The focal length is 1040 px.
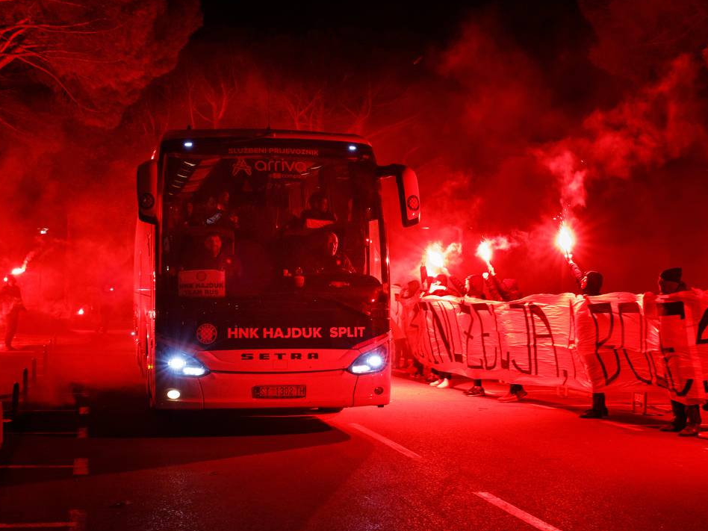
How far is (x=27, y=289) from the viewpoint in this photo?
7782cm

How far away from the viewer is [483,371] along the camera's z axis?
55.7 feet

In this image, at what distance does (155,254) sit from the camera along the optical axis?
37.8ft

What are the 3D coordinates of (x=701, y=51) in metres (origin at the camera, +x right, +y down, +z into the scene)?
(8.33, -5.12, 25.27)

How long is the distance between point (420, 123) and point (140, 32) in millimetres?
17735

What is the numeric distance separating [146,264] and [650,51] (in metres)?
18.3

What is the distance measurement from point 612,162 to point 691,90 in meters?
4.32

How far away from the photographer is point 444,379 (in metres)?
18.9

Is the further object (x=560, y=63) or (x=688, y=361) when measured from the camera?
(x=560, y=63)

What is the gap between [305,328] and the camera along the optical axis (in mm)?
11369

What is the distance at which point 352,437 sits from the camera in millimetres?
11698

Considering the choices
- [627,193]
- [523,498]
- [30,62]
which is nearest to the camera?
[523,498]

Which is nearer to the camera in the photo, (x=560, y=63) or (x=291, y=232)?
(x=291, y=232)

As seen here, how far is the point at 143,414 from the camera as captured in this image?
45.8 ft

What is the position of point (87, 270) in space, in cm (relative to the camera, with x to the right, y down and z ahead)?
(-1795, 35, 6964)

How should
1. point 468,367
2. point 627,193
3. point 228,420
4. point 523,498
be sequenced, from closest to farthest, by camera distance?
point 523,498
point 228,420
point 468,367
point 627,193

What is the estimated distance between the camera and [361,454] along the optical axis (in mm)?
10349

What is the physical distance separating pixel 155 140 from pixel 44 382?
23.2 meters

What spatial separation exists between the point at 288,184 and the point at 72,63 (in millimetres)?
15772

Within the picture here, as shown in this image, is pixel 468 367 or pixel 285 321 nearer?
pixel 285 321

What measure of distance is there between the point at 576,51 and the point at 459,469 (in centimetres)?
2663

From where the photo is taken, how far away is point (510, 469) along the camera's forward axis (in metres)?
9.37

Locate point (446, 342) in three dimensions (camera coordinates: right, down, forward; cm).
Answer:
(163, 135, 1841)
